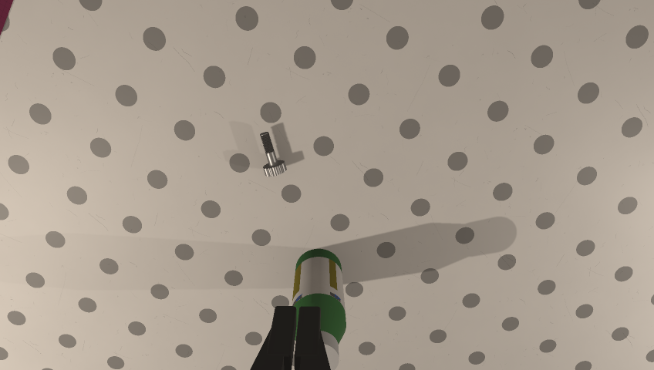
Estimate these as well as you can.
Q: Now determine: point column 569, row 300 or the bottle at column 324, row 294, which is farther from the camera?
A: point column 569, row 300
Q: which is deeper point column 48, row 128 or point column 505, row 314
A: point column 505, row 314
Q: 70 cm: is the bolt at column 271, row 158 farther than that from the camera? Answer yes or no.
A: no
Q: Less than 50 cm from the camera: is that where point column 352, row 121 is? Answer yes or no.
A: yes
